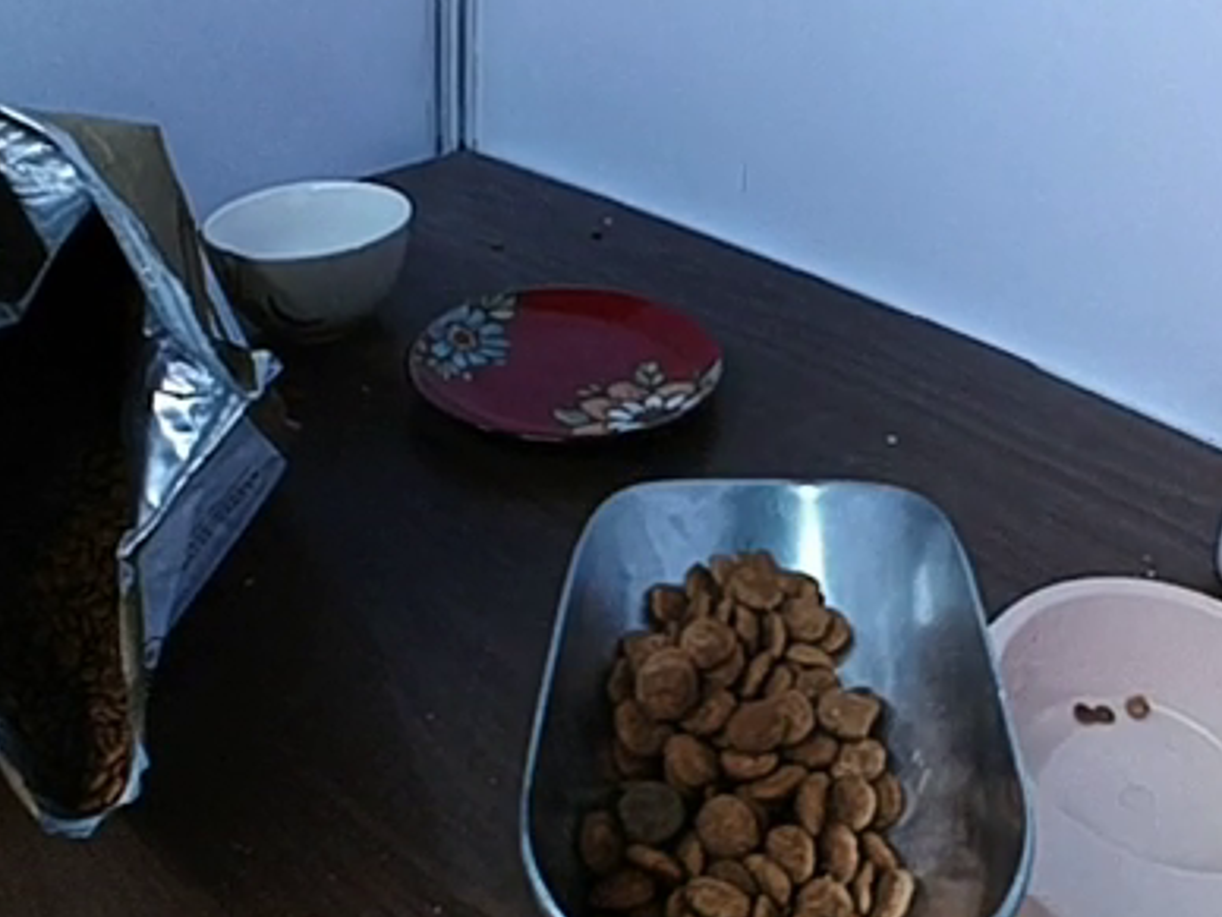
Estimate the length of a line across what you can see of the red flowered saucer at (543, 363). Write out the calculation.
True size ≈ 15.6 cm
Edges: (411, 363), (719, 363)
Size in the image = 719 - 411 = 308 px
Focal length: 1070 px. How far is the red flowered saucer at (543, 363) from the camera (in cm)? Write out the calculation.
Depth = focal length × true size / size in the image = 1070 × 15.6 / 308 = 54.2 cm
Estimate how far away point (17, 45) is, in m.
0.540
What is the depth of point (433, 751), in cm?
33.6
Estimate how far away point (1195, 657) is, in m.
0.362
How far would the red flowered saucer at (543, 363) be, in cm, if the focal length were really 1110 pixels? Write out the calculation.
Depth = focal length × true size / size in the image = 1110 × 15.6 / 308 = 56.2 cm
